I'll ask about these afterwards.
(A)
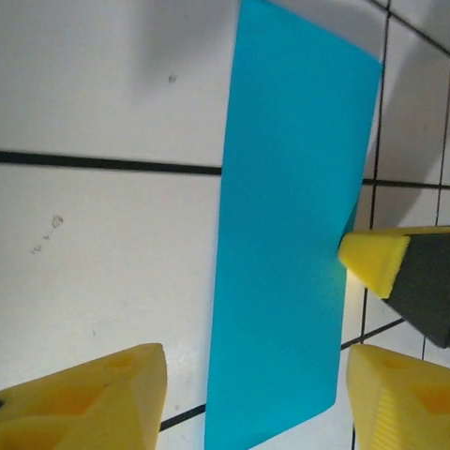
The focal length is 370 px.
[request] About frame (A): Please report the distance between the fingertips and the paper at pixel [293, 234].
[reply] 96 mm
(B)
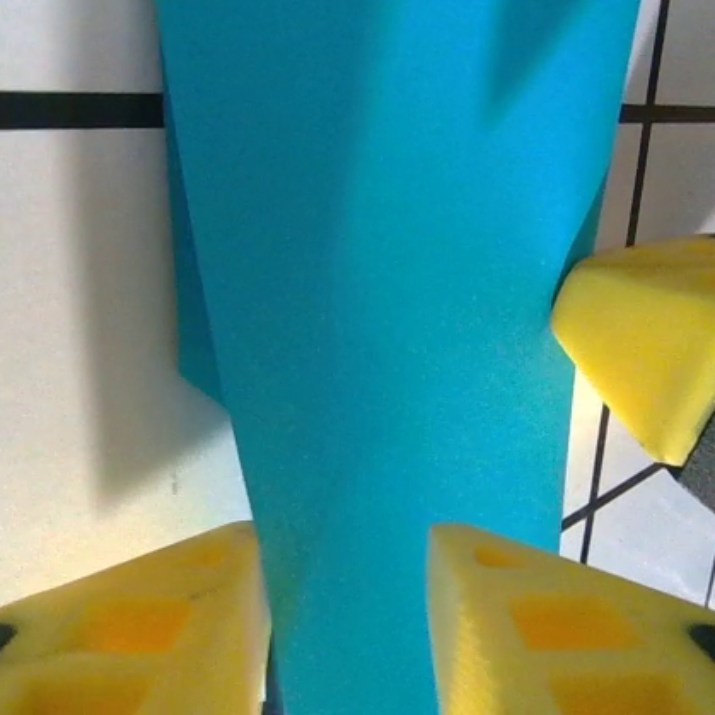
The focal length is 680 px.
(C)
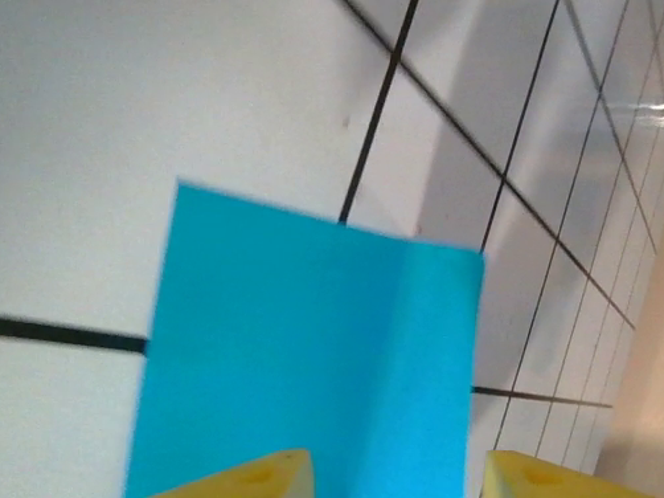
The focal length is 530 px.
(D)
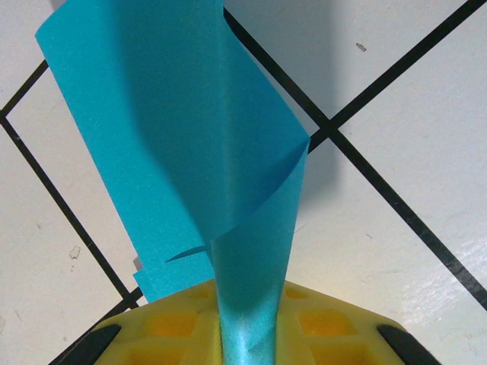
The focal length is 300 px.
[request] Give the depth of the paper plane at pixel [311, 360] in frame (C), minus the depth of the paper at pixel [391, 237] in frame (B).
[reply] 53 mm
